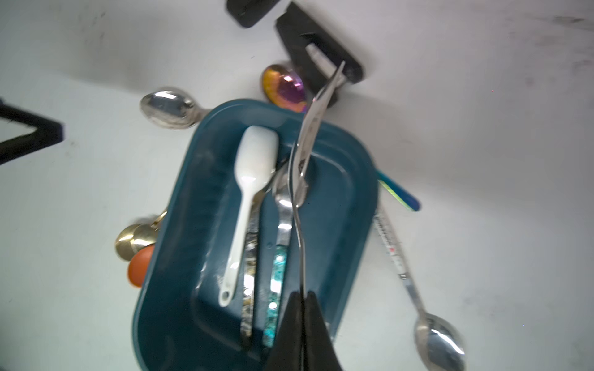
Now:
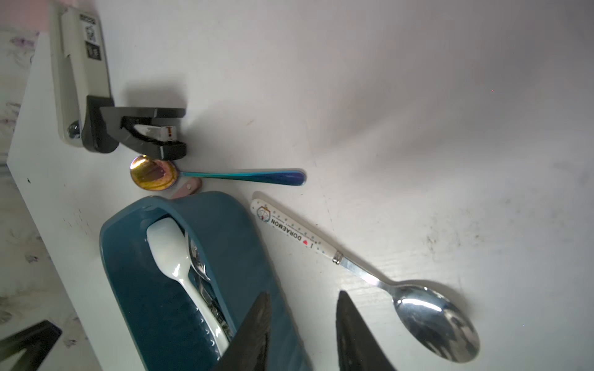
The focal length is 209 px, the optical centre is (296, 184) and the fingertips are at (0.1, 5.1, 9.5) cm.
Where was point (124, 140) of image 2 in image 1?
[292, 45]
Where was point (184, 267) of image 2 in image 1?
[256, 185]
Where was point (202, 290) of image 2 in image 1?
[252, 216]
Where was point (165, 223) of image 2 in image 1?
[271, 139]
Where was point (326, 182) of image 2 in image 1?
[426, 222]
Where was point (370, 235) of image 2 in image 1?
[432, 275]
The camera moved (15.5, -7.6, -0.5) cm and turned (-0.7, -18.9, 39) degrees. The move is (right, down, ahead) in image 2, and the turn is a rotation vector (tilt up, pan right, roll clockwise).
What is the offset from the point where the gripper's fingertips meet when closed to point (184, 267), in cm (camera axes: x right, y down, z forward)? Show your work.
In image 1: (256, 185)
Lens distortion: small
With the camera's turn undone = (256, 185) rotated by (0.7, 18.9, -39) degrees = (329, 185)
Shift in x = 329 - 184 = 145 px
Pixels from centre = 329 - 296 = 33 px
Depth = (focal length · move right - pixels from centre · move ahead) / shift = (209 · 15.5 - 33 · (-0.5)) / 145 = (3239.5 - (-16.5)) / 145 = 3256 / 145 = 22.5 cm
Right of the camera ≈ -12.1 cm
Down from the camera ≈ 8.3 cm
From the fingertips = (right, down, depth) - fingertips = (-12.1, 8.3, 22.5) - (0.1, 5.1, 9.5) = (-12.2, 3.2, 13.0) cm
Between the fingers? no
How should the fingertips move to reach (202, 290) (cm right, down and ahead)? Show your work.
In image 1: (252, 216)
Lens distortion: small
With the camera's turn undone = (252, 216) rotated by (0.7, 18.9, -39) degrees = (346, 211)
Shift in x = 346 - 202 = 144 px
Pixels from centre = 346 - 296 = 50 px
Depth = (focal length · move right - pixels from centre · move ahead) / shift = (209 · 15.5 - 50 · (-0.5)) / 144 = (3239.5 - (-25)) / 144 = 3264.5 / 144 = 22.7 cm
Right of the camera ≈ -10.2 cm
Down from the camera ≈ 10.7 cm
From the fingertips = (right, down, depth) - fingertips = (-10.2, 10.7, 22.7) - (0.1, 5.1, 9.5) = (-10.3, 5.6, 13.2) cm
Between the fingers? no
